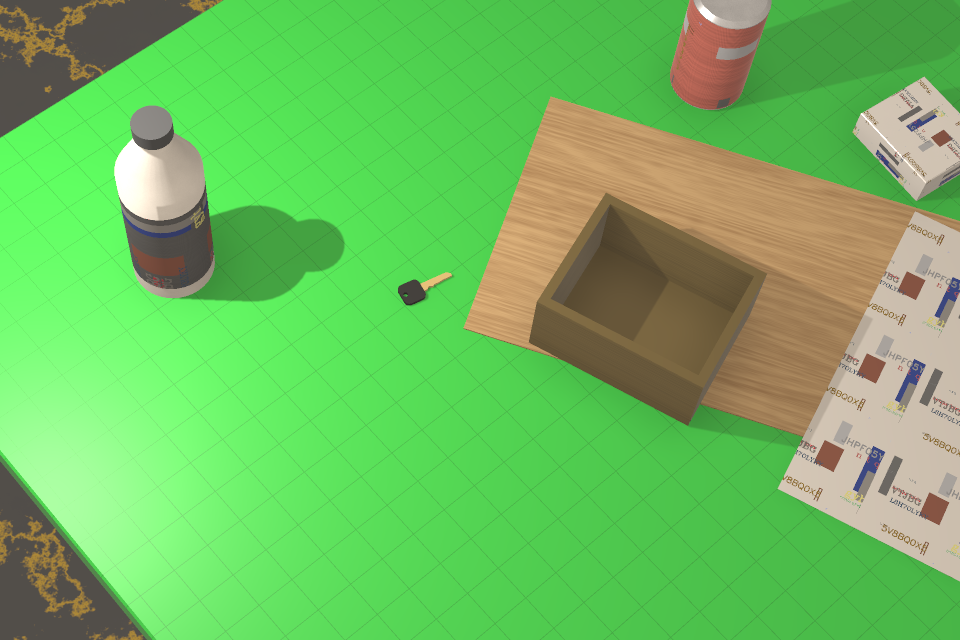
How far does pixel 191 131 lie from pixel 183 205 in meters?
0.204

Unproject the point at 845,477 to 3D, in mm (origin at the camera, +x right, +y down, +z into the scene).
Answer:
(287, 124, 1374)

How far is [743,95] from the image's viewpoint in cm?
154.8

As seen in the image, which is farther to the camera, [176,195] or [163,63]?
[163,63]

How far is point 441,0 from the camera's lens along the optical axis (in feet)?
5.170

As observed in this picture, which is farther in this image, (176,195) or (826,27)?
(826,27)

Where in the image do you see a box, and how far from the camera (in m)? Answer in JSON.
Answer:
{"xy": [914, 137], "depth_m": 1.503}

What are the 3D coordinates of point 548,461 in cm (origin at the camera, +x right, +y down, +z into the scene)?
(5.3, 11.0, 136.5)

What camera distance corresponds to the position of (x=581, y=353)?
1382mm

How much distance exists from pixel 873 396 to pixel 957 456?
0.264 feet

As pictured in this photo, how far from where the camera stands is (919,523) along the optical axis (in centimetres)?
136.0

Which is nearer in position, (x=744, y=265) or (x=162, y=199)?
(x=162, y=199)

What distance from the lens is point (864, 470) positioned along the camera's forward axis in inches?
54.27

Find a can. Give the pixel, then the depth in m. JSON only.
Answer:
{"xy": [717, 50], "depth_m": 1.461}

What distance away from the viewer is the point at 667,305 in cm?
143.5

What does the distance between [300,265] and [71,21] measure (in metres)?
1.363

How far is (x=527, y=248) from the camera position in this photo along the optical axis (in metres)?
1.455

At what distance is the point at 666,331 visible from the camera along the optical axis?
4.669 feet

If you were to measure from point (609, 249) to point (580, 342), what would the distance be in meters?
0.118
